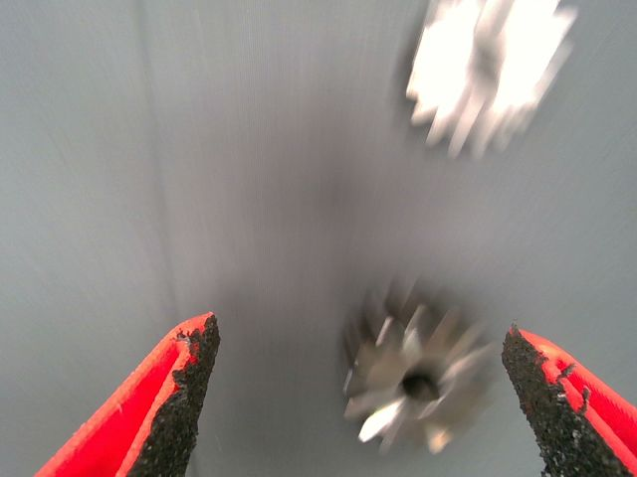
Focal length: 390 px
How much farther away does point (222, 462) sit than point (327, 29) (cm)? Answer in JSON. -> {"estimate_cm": 3.8}
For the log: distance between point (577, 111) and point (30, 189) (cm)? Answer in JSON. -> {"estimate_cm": 20.3}
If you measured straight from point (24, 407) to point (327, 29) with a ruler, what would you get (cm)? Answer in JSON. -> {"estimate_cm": 18.6}
